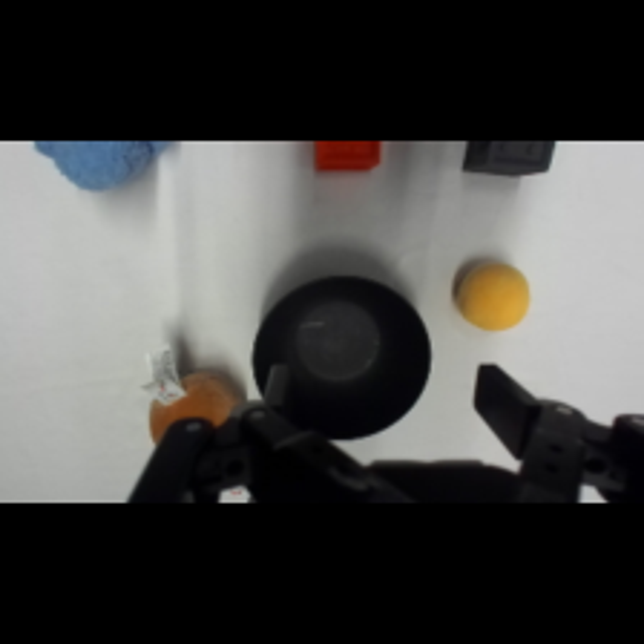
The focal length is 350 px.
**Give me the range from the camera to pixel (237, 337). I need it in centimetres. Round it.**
~39 centimetres

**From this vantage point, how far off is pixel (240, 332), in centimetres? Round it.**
~39 centimetres

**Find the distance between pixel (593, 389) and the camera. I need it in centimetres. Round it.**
~41 centimetres

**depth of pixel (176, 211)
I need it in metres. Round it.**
~0.35 metres

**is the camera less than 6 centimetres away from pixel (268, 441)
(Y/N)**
N

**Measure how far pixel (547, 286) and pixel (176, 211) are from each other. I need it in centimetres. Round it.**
~40 centimetres

